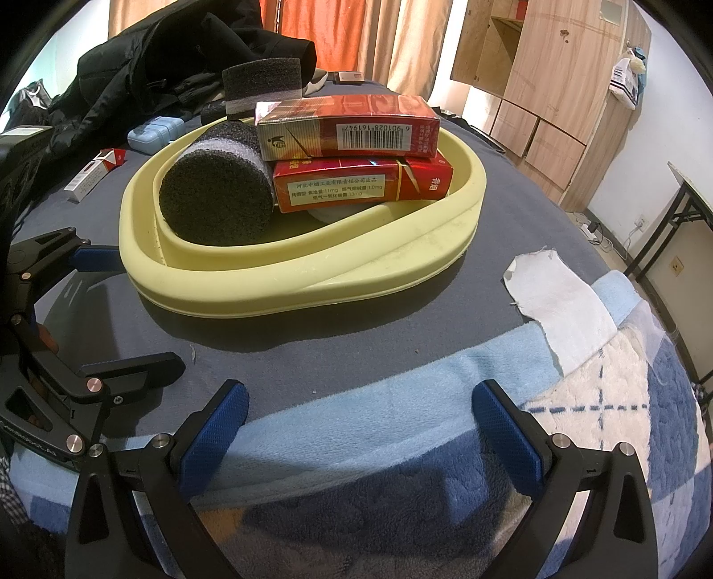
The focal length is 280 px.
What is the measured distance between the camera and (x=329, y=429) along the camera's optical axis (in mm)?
112

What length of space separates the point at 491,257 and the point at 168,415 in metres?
0.232

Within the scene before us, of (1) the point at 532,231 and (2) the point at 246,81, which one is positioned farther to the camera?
(1) the point at 532,231

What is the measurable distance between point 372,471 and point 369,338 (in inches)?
2.74

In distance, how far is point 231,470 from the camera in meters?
0.091

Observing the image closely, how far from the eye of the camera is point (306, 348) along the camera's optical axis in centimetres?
14.0

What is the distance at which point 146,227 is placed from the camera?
148mm

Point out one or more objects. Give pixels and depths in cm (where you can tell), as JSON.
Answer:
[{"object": "pale yellow basin", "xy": [311, 285], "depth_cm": 11.3}, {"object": "pale blue case", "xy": [153, 129], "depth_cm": 25.4}, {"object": "white band", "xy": [219, 147]}, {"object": "white cloth", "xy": [561, 303], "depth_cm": 16.2}]

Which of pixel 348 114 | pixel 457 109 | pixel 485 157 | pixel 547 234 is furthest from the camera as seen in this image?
pixel 457 109

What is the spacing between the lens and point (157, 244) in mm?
150

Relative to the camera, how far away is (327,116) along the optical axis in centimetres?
12.3

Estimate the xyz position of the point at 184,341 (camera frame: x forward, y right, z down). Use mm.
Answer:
(132, -99, 25)

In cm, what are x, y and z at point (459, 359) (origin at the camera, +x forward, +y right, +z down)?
(13.9, 5.3, 3.3)

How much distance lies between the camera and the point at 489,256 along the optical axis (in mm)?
191

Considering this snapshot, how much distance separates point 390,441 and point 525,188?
10.95 inches

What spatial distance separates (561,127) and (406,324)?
5.482 feet

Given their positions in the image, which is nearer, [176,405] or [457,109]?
[176,405]

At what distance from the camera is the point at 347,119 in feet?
0.411
